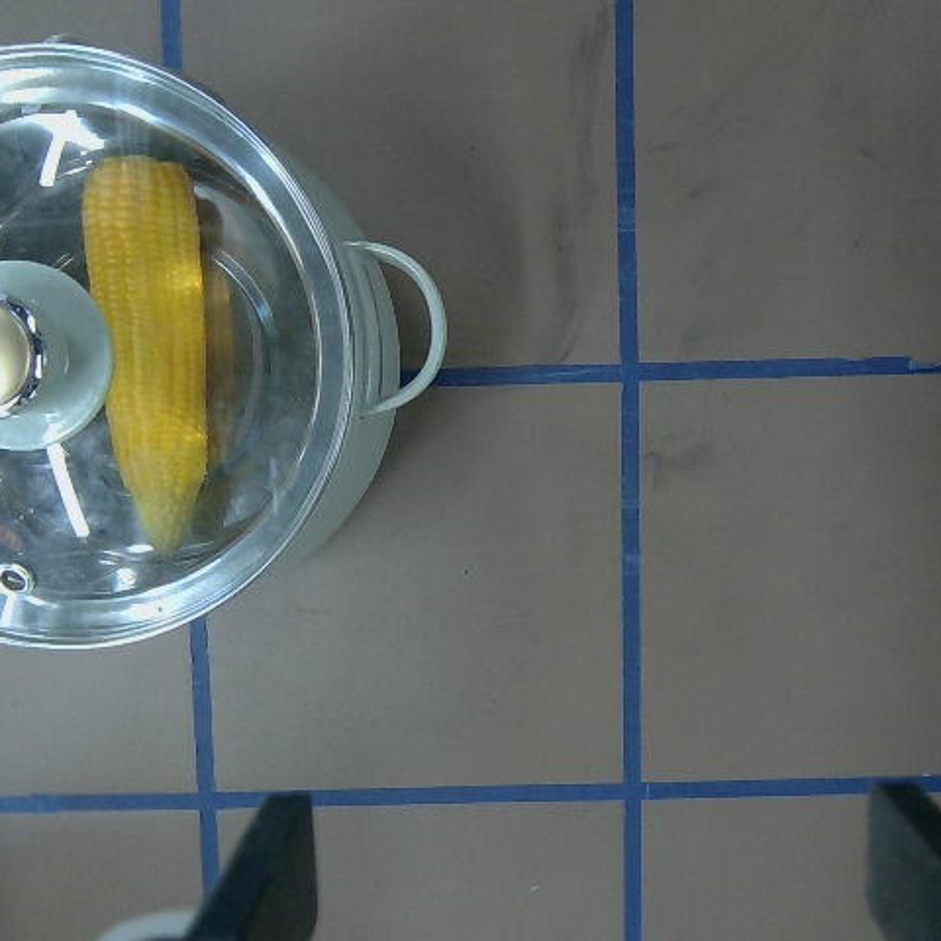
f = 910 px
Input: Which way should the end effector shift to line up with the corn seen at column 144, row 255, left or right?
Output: left
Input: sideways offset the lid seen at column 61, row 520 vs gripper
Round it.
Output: left by 20 centimetres
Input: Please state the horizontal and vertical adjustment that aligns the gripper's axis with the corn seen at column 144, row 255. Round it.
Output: left by 17 centimetres; up by 13 centimetres
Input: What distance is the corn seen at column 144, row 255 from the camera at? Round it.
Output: 37 centimetres
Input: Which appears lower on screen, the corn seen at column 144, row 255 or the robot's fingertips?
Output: the robot's fingertips
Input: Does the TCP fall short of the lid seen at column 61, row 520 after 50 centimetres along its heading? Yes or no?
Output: no
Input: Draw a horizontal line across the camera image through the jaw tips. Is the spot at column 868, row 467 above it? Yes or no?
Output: yes
